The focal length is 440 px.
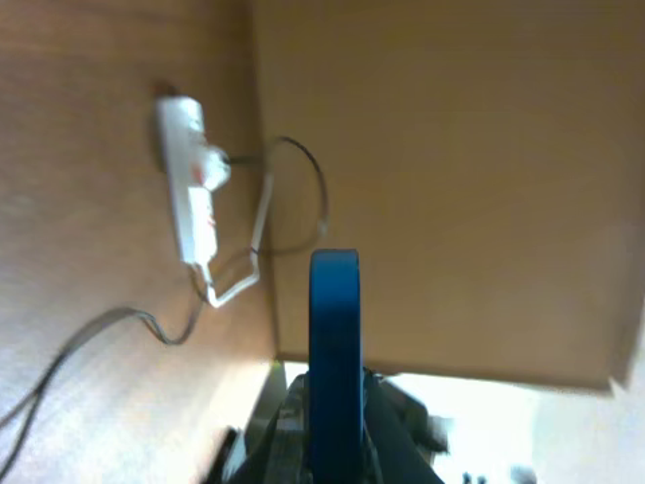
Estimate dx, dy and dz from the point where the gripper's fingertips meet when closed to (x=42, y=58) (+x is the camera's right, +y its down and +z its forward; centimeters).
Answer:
(-21.9, -17.5, 24.7)

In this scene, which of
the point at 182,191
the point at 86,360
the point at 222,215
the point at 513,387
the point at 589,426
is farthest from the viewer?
the point at 589,426

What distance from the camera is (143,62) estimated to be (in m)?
0.476

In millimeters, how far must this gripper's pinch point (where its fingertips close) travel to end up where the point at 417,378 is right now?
1046

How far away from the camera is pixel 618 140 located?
2.570ft

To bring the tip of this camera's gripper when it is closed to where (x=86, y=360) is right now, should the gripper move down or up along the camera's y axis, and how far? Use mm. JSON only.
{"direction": "down", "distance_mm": 73}

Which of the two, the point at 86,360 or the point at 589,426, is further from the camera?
the point at 589,426

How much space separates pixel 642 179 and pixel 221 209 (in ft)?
2.559

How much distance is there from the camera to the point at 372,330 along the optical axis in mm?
1016

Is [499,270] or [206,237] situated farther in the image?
[499,270]

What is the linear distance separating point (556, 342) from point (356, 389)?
103.6 centimetres

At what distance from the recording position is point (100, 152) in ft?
1.345

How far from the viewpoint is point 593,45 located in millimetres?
735

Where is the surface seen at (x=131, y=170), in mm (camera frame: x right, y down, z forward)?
(-198, -74, 457)

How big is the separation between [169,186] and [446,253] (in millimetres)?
597

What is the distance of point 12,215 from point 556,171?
84.9 cm

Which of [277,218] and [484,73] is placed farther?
[277,218]

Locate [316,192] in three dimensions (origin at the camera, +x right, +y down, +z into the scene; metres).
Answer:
(-0.012, -0.103, 0.924)

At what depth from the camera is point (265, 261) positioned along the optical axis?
941 millimetres

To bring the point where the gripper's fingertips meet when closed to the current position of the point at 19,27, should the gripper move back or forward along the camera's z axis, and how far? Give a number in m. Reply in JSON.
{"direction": "forward", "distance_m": 0.226}

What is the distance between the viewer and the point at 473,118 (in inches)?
31.98

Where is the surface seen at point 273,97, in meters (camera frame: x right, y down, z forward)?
(-0.097, -0.287, 0.872)

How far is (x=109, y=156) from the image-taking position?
0.423 m

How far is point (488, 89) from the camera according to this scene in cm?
79.0

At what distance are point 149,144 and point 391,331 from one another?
701mm

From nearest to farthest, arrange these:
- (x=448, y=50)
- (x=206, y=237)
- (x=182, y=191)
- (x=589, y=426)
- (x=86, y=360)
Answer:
(x=86, y=360) → (x=182, y=191) → (x=206, y=237) → (x=448, y=50) → (x=589, y=426)

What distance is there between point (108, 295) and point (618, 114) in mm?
869
